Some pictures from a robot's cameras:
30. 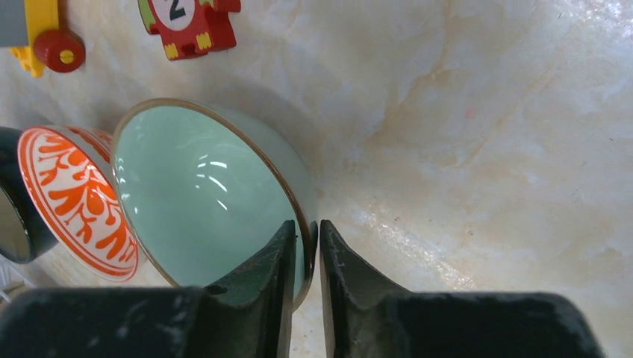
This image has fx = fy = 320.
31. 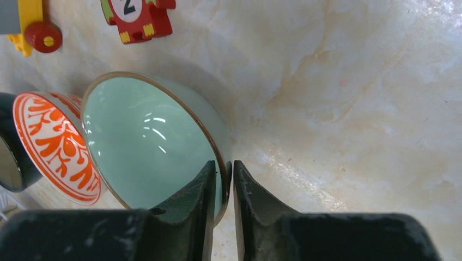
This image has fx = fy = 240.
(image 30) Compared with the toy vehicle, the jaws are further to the right in the image.
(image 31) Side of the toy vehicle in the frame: left.
